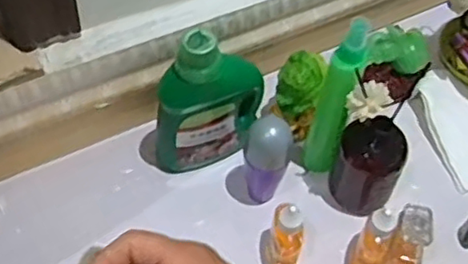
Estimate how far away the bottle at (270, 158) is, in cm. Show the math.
Edges: (277, 115), (254, 202)
True size: about 8.9 cm
Size in the image = sqrt((277 - 254)^2 + (202 - 115)^2) = 90 px
Focal length: about 640 px
Distance = focal length * true size / size in the image = 640 * 8.9 / 90 = 63.3 cm
